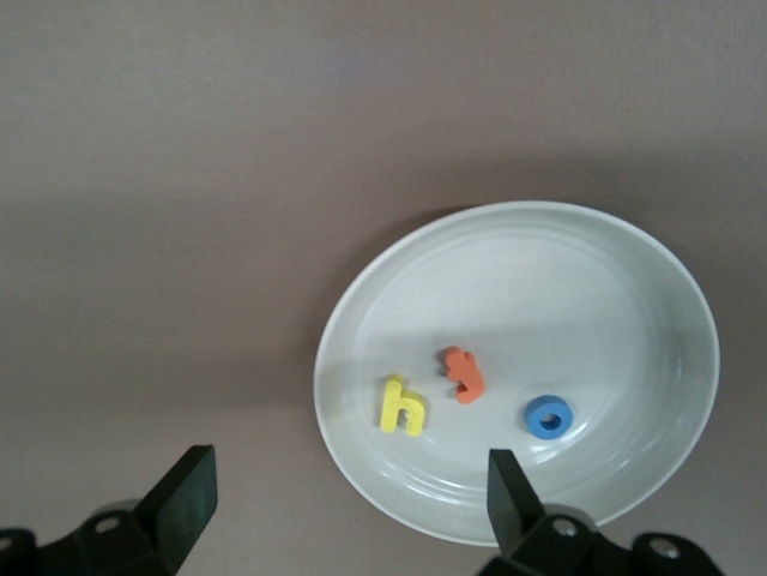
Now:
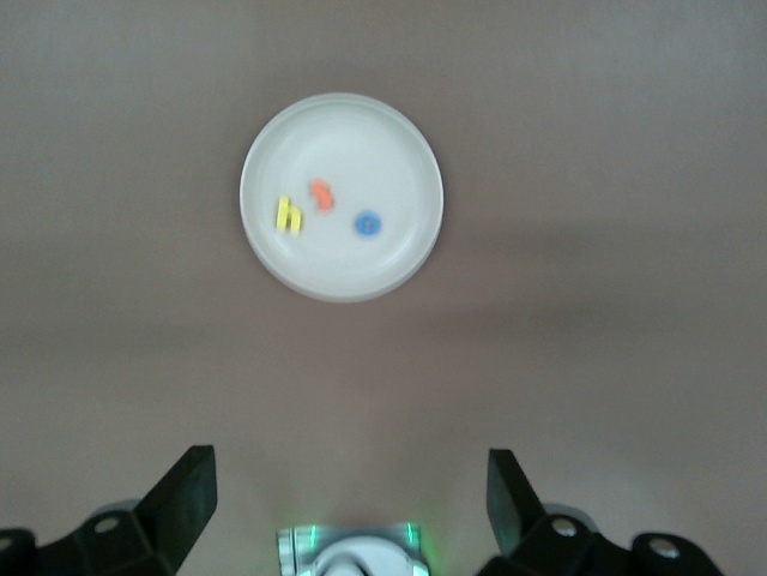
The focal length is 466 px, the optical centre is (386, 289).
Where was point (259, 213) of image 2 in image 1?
[348, 407]
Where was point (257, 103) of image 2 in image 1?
[345, 210]
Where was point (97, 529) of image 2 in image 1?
on the gripper
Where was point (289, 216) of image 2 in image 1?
[403, 409]
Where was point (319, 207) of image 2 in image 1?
[458, 390]
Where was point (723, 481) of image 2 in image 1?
out of view
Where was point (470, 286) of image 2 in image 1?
[728, 514]
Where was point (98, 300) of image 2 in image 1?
hidden
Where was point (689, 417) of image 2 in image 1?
out of view
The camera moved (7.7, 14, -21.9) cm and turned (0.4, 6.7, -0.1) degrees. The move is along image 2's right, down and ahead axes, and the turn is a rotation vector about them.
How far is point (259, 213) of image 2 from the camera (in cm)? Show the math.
In image 1: (348, 407)
Lens distortion: small
With the camera's turn undone = (348, 407) rotated by (-0.4, -6.7, 0.1) degrees = (292, 412)
Disparity in y = 412 − 213 = 199 px
Pixels from centre = 412 − 289 = 123 px
Depth = (focal length × move down − pixels from centre × move ahead) / disparity = (466 × 14 − 123 × (-21.9)) / 199 = (6524 − (-2693.7)) / 199 = 9217.7 / 199 = 46.3 cm
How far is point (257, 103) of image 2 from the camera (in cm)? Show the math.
In image 1: (345, 210)
Lens distortion: small
With the camera's turn undone = (345, 210) rotated by (-0.4, -6.7, 0.1) degrees = (289, 212)
Disparity in y = 212 − 103 = 109 px
Pixels from centre = 212 − 289 = -77 px
Depth = (focal length × move down − pixels from centre × move ahead) / disparity = (466 × 14 − (-77) × (-21.9)) / 109 = (6524 − 1686.3) / 109 = 4837.7 / 109 = 44.4 cm
